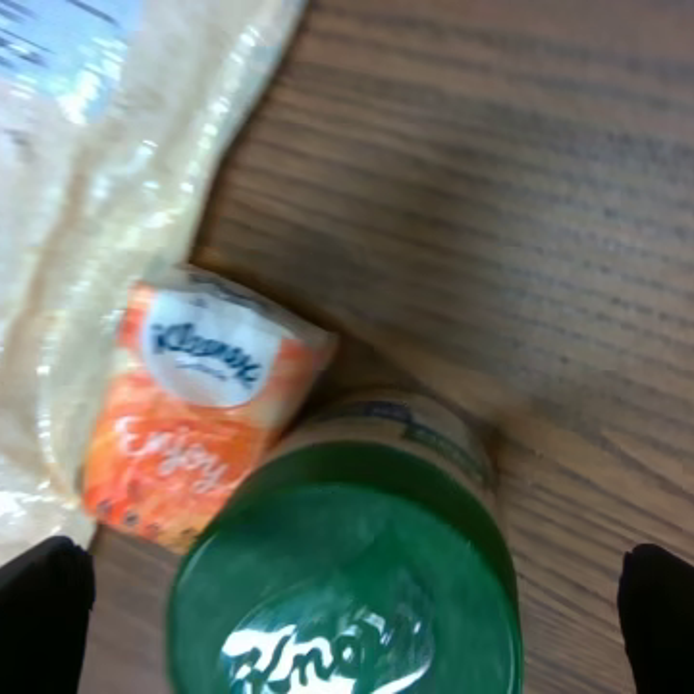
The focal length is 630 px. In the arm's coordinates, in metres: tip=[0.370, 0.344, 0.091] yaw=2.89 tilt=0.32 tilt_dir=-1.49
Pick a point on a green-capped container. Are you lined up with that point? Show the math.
Green-capped container: at (346, 585)
Going straight down, the gripper lands at: (375, 539)
Error right in the picture ≈ -0.005 m
Error up in the picture ≈ -0.009 m
Picture right, in the arm's axes = (cos(yaw), sin(yaw)) = (cos(2.89), sin(2.89)) = (-0.969, 0.249)
Picture up, in the arm's axes = (-sin(yaw), cos(yaw)) = (-0.249, -0.969)
Move = error right × picture right + error up × picture up = -0.005 × (-0.969, 0.249) + (-0.009) × (-0.249, -0.969) = (0.007, 0.007) m
Goal = tip + move = (0.370, 0.344) + (0.007, 0.007) = (0.377, 0.351) m
Distance to move = √(0.007² + 0.007²) = 0.010 m
Lined up (within 0.02 m)? 0.010 < 0.02, so yes
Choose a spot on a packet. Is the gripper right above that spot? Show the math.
Packet: at (222, 357)
Going straight down, the gripper lands at: (375, 539)
Error right in the picture ≈ -0.045 m
Error up in the picture ≈ 0.023 m
Picture right, in the arm's axes = (cos(yaw), sin(yaw)) = (cos(2.89), sin(2.89)) = (-0.969, 0.249)
Picture up, in the arm's axes = (-sin(yaw), cos(yaw)) = (-0.249, -0.969)
Move = error right × picture right + error up × picture up = -0.045 × (-0.969, 0.249) + 0.023 × (-0.249, -0.969) = (0.038, -0.033) m
Goal = tip + move = (0.370, 0.344) + (0.038, -0.033) = (0.408, 0.311) m
Distance to move = √(0.038² + (-0.033)²) = 0.050 m
Lined up (within 0.02 m)? 0.050 ≥ 0.02, so no
